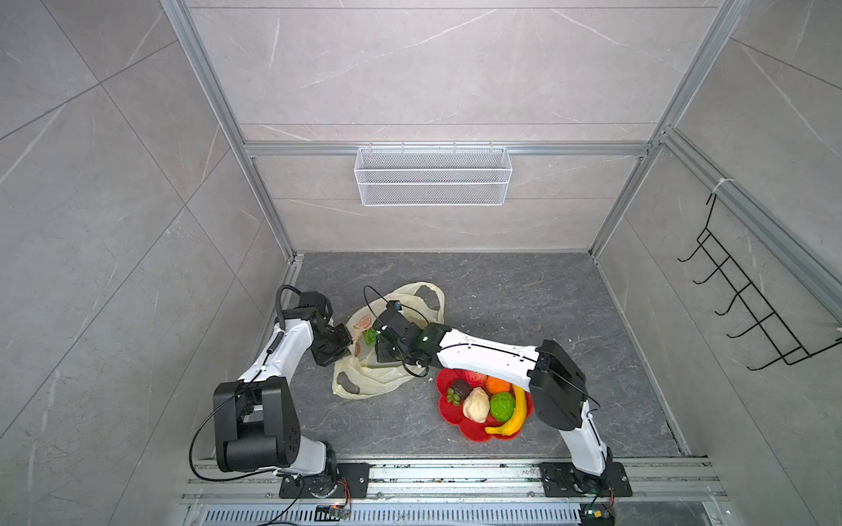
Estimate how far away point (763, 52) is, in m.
0.66
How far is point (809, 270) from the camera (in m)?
0.55
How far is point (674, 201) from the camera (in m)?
0.87
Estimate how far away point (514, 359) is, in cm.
53.0
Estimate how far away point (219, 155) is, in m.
0.87
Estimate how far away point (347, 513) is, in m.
0.70
